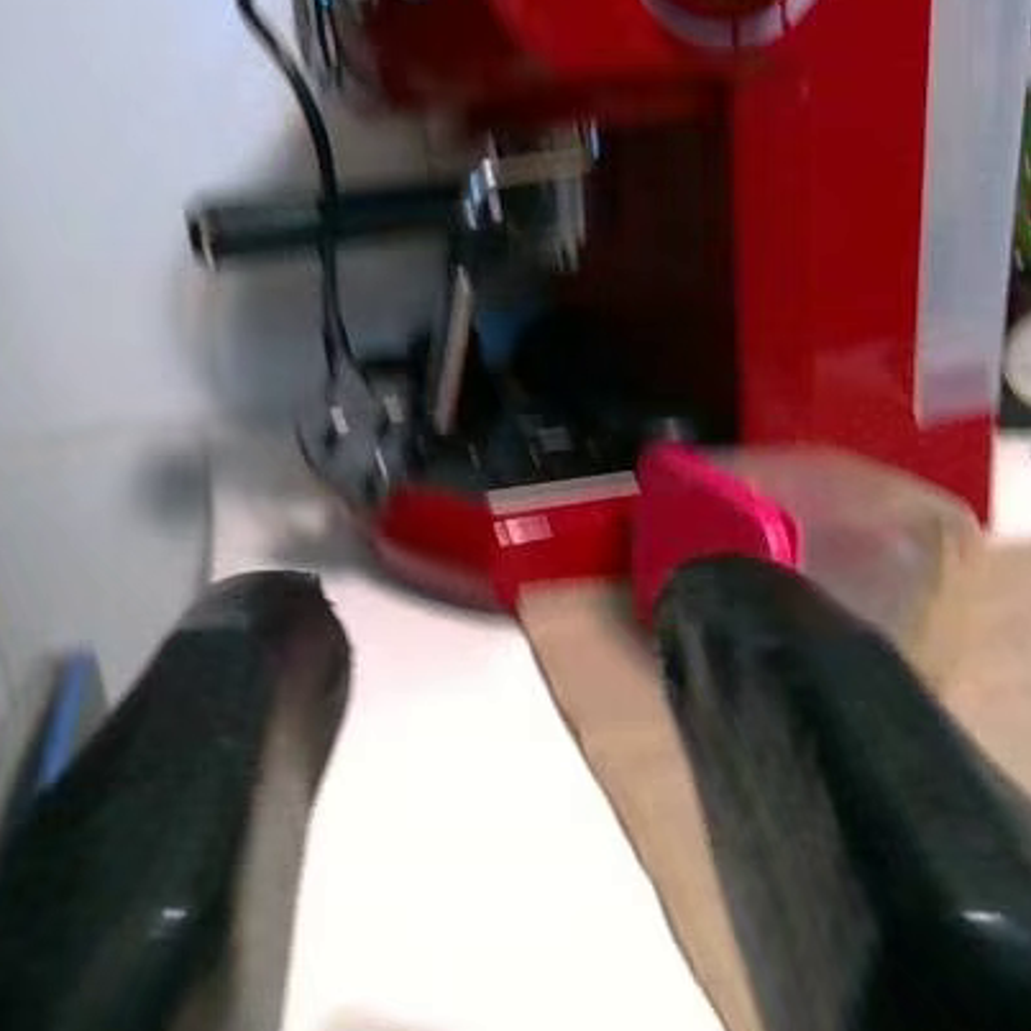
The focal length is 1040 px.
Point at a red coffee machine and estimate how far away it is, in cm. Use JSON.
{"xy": [732, 98], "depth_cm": 35.2}
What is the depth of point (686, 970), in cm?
21.3
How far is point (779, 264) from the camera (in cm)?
36.9
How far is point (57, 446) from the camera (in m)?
0.59
